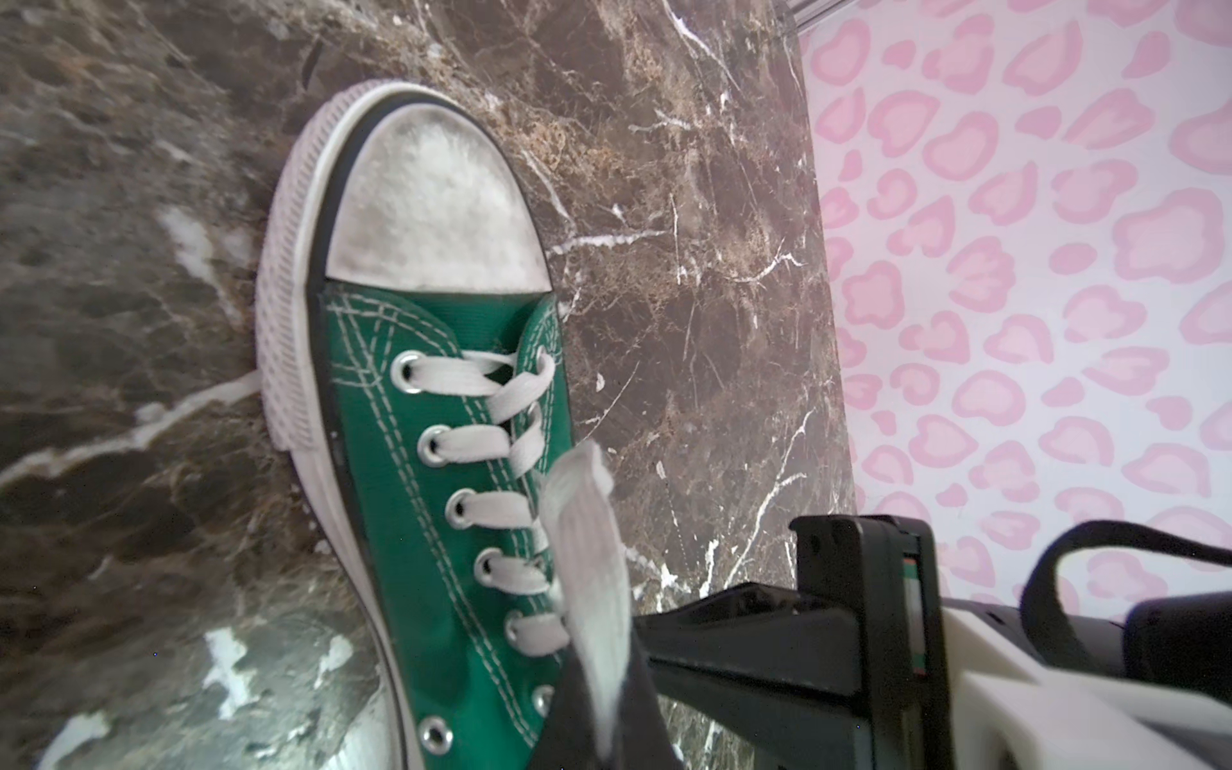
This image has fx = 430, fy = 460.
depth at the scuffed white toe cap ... 10.8cm
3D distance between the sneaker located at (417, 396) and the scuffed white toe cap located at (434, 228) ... 4.0cm
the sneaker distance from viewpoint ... 10.4cm
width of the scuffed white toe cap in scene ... 4.9cm
